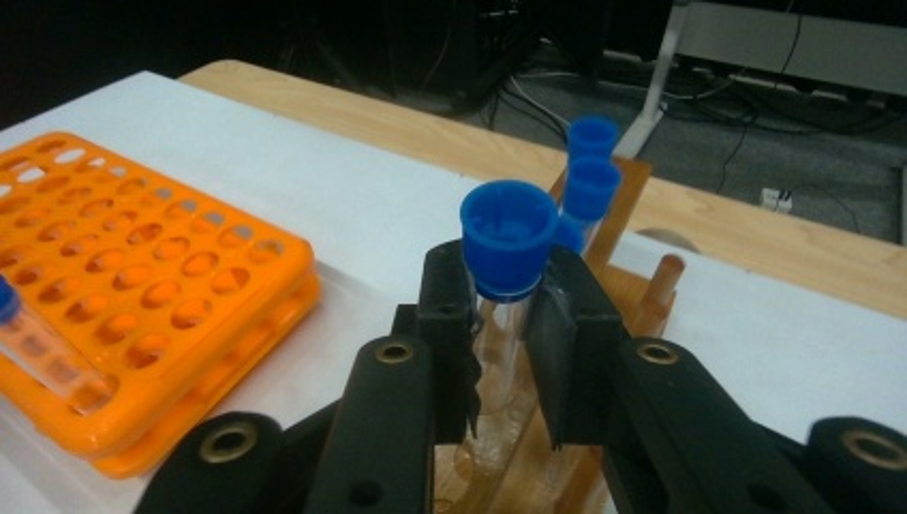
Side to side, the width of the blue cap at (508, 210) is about 1.3cm.
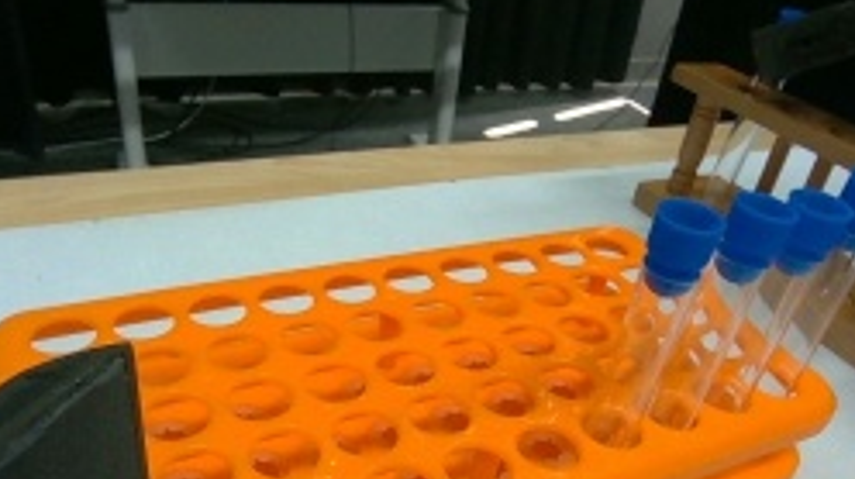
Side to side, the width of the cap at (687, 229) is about 1.4cm.
